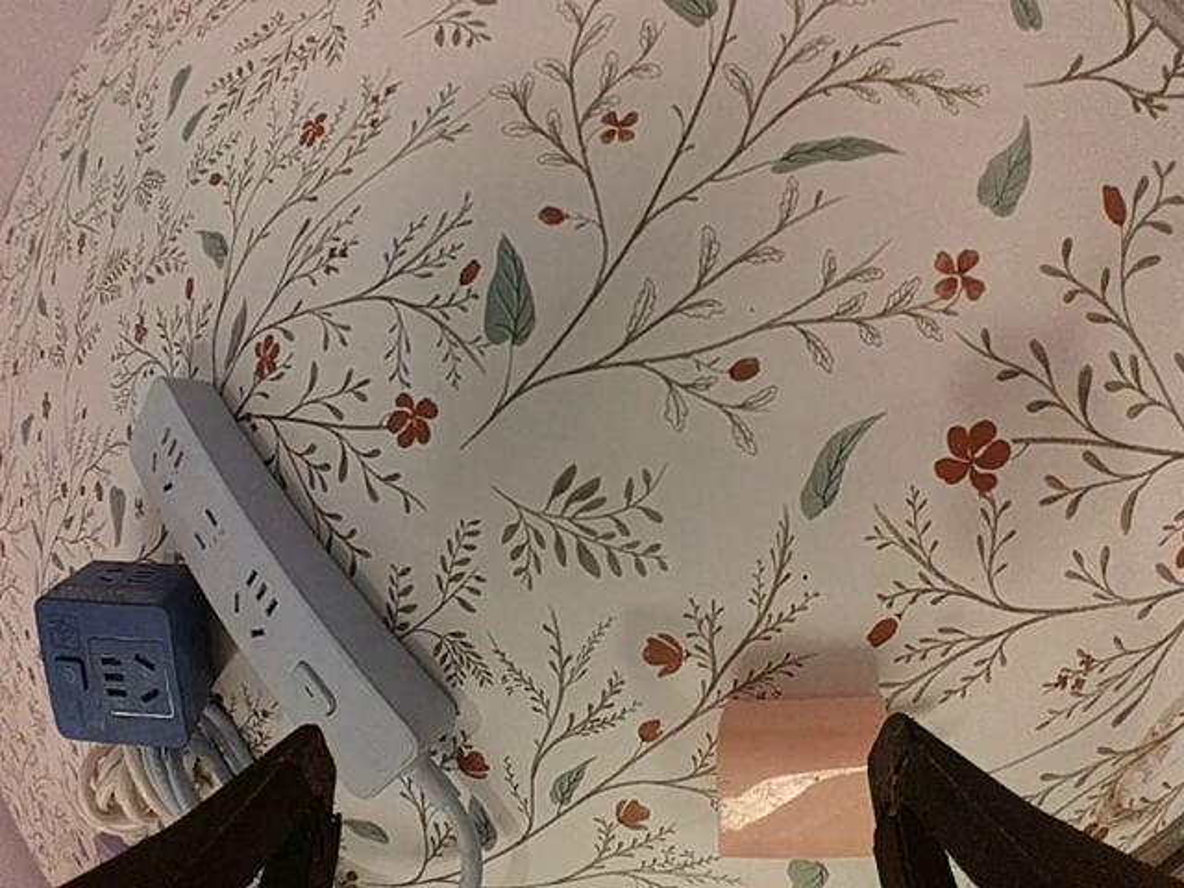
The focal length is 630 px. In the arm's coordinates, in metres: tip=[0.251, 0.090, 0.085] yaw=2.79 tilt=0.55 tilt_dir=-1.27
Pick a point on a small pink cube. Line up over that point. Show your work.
Small pink cube: pixel (800, 777)
Spot straight below the gripper: (699, 632)
Offset right in the picture ≈ 0.031 m
Offset up in the picture ≈ -0.031 m
Picture right, in the arm's axes = (cos(yaw), sin(yaw)) = (cos(2.79), sin(2.79)) = (-0.939, 0.344)
Picture up, in the arm's axes = (-sin(yaw), cos(yaw)) = (-0.344, -0.939)
Move = offset right × picture right + offset up × picture up = 0.031 × (-0.939, 0.344) + (-0.031) × (-0.344, -0.939) = (-0.018, 0.040) m
Target = tip + move = (0.251, 0.090) + (-0.018, 0.040) = (0.233, 0.130) m
Distance to move = √((-0.018)² + 0.040²) = 0.044 m
Already lined up (within 0.02 m)? 0.044 ≥ 0.02, so no
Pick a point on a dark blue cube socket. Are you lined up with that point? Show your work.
Dark blue cube socket: pixel (115, 652)
Spot straight below the gripper: (699, 632)
Offset right in the picture ≈ -0.191 m
Offset up in the picture ≈ -0.019 m
Picture right, in the arm's axes = (cos(yaw), sin(yaw)) = (cos(2.79), sin(2.79)) = (-0.939, 0.344)
Picture up, in the arm's axes = (-sin(yaw), cos(yaw)) = (-0.344, -0.939)
Move = offset right × picture right + offset up × picture up = -0.191 × (-0.939, 0.344) + (-0.019) × (-0.344, -0.939) = (0.186, -0.048) m
Target = tip + move = (0.251, 0.090) + (0.186, -0.048) = (0.437, 0.042) m
Distance to move = √(0.186² + (-0.048)²) = 0.192 m
Lined up (within 0.02 m)? 0.192 ≥ 0.02, so no
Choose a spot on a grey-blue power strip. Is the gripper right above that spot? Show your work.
Grey-blue power strip: pixel (278, 574)
Spot straight below the gripper: (699, 632)
Offset right in the picture ≈ -0.126 m
Offset up in the picture ≈ 0.012 m
Picture right, in the arm's axes = (cos(yaw), sin(yaw)) = (cos(2.79), sin(2.79)) = (-0.939, 0.344)
Picture up, in the arm's axes = (-sin(yaw), cos(yaw)) = (-0.344, -0.939)
Move = offset right × picture right + offset up × picture up = -0.126 × (-0.939, 0.344) + 0.012 × (-0.344, -0.939) = (0.114, -0.055) m
Target = tip + move = (0.251, 0.090) + (0.114, -0.055) = (0.365, 0.035) m
Distance to move = √(0.114² + (-0.055)²) = 0.127 m
Lined up (within 0.02 m)? 0.127 ≥ 0.02, so no
